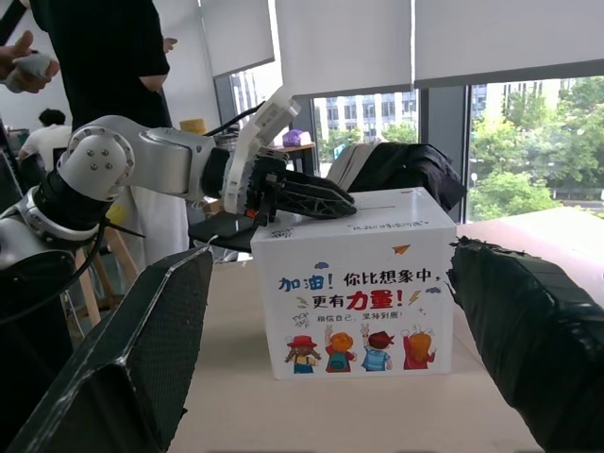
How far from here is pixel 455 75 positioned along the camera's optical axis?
0.922m

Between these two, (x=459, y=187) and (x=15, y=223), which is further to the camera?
(x=459, y=187)

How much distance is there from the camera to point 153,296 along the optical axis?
0.228 feet

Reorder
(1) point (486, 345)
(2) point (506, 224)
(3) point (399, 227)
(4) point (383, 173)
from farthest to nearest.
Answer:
(4) point (383, 173) > (2) point (506, 224) > (3) point (399, 227) > (1) point (486, 345)

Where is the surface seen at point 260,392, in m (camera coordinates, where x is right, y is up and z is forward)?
(-0.027, -0.155, 0.348)

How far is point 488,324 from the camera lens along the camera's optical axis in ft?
0.274

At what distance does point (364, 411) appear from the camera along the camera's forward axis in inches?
12.51

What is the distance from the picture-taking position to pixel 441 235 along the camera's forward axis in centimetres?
29.0

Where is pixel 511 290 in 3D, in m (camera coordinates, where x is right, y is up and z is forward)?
(0.046, -0.013, 0.075)

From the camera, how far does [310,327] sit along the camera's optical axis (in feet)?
1.102

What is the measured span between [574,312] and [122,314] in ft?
0.259

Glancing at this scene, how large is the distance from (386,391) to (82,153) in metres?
0.341

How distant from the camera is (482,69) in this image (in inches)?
33.64

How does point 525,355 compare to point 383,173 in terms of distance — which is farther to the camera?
point 383,173

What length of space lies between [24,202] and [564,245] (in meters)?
0.698

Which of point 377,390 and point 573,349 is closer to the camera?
point 573,349

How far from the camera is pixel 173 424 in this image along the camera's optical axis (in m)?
0.072

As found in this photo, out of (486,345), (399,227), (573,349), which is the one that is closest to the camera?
(573,349)

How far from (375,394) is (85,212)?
314 millimetres

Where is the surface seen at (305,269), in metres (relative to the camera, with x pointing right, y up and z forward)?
(0.013, -0.036, 0.318)

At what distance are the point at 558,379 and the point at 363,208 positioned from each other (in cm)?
29.7

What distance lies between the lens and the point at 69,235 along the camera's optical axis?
34.8cm

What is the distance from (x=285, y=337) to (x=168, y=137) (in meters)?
0.215
